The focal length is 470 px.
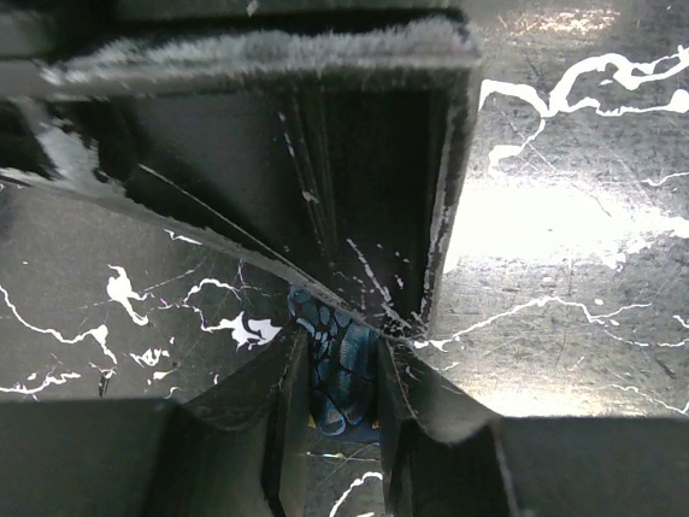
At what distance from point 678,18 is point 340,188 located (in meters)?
0.144

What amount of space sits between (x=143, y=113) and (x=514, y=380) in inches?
5.46

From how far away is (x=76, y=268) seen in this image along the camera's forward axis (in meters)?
0.169

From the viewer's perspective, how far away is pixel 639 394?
0.507 ft

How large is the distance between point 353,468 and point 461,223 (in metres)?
0.093

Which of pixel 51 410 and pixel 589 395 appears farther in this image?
pixel 589 395

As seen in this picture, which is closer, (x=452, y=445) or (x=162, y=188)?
(x=452, y=445)

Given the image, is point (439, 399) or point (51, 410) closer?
point (51, 410)

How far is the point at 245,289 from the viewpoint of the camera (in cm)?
16.4

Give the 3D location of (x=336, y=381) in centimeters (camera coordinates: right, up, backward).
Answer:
(-0.2, -4.0, -15.3)

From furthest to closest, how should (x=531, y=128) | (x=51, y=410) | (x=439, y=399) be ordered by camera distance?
(x=531, y=128) → (x=439, y=399) → (x=51, y=410)

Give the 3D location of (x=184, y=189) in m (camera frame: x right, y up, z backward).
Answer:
(-0.029, 0.012, -0.086)

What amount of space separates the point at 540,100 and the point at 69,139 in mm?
138

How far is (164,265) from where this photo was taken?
0.166 metres

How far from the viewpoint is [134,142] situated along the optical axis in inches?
3.06

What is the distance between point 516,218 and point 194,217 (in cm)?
10.9

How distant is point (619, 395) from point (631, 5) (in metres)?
0.128

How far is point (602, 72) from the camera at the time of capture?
0.495 feet

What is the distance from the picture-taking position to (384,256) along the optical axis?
9.2cm

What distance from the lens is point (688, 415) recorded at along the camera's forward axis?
15.4cm

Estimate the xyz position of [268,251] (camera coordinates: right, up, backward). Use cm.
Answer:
(-1.6, 0.1, -9.6)

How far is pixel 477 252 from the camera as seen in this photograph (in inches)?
6.18

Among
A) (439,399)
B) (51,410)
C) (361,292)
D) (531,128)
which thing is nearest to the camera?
(51,410)
